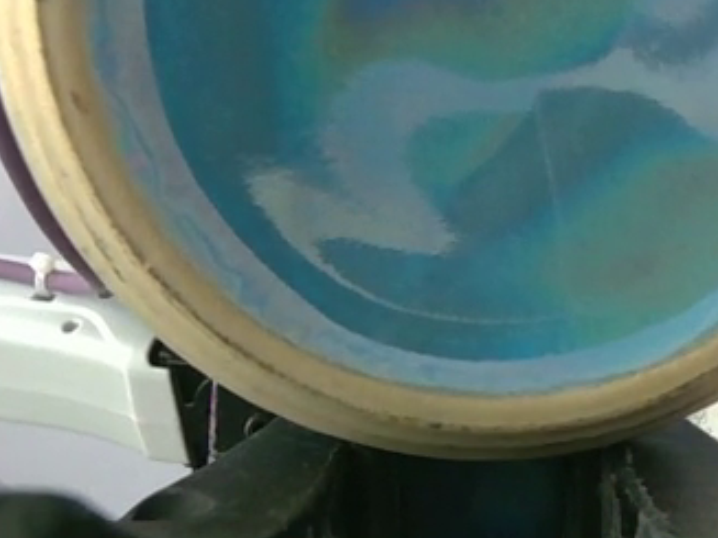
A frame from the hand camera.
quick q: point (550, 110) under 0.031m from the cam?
No
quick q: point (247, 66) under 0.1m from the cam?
Yes
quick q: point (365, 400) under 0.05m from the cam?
No
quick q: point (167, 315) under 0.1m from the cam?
Yes
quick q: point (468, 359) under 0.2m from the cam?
Yes
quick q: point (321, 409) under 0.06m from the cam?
No
